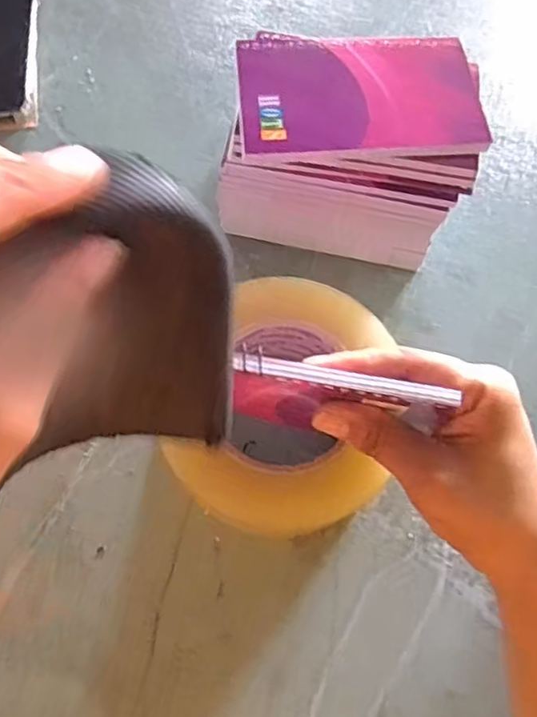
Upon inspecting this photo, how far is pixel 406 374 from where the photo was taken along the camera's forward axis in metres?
0.259

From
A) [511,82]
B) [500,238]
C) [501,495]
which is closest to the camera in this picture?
[501,495]

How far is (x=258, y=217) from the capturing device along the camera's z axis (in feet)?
1.304

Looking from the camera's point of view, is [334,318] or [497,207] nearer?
[334,318]

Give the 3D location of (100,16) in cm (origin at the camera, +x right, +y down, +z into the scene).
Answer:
(-13.4, -27.3, 47.8)

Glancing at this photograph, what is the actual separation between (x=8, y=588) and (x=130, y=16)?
1.368ft

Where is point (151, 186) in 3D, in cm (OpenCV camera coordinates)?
(-3.2, -4.7, 16.8)

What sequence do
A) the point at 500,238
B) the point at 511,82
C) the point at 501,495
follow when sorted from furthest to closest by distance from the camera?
the point at 511,82
the point at 500,238
the point at 501,495

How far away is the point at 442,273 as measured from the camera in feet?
1.348

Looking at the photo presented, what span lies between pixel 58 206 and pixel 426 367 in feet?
0.531

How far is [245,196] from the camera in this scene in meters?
0.390

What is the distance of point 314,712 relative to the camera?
33.1cm

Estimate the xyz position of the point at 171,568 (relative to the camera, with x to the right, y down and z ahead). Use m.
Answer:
(-0.051, 0.109, 0.347)

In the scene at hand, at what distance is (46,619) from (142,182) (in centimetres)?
26.0

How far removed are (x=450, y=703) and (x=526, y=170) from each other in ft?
1.097

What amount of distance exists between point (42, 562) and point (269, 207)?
24.2cm

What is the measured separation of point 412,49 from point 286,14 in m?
0.183

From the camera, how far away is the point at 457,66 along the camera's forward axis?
1.137ft

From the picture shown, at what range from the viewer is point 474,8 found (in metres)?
0.500

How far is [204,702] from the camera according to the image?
332 millimetres

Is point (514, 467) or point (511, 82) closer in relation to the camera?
point (514, 467)

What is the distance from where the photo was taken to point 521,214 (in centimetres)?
43.1

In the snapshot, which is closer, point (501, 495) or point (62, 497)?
point (501, 495)
